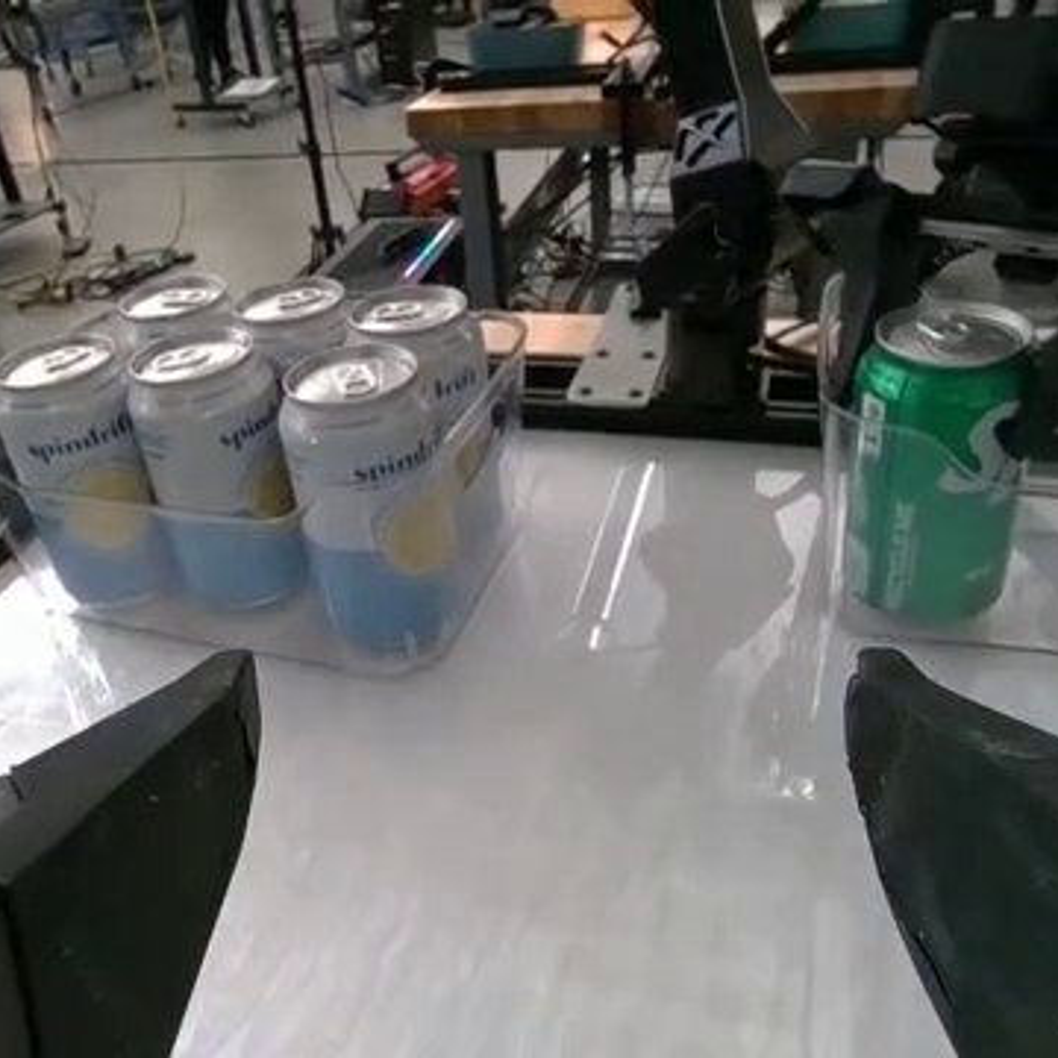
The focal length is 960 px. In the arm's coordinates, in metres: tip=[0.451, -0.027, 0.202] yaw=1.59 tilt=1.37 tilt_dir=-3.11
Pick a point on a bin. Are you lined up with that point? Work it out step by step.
Bin: at (936, 471)
Where the gripper would land if lowered straight down: below the picture
Offset right in the picture ≈ 0.153 m
Offset up in the picture ≈ 0.232 m
Picture right, in the arm's axes = (cos(yaw), sin(yaw)) = (cos(1.59), sin(1.59)) = (-0.019, 1.000)
Picture up, in the arm's axes = (-sin(yaw), cos(yaw)) = (-1.000, -0.019)
Move = offset right × picture right + offset up × picture up = 0.153 × (-0.019, 1.000) + 0.232 × (-1.000, -0.019) = (-0.235, 0.149) m
Target = tip + move = (0.451, -0.027) + (-0.235, 0.149) = (0.216, 0.122) m
Distance to move = √((-0.235)² + 0.149²) = 0.278 m
Lined up (within 0.02 m)? 0.278 ≥ 0.02, so no
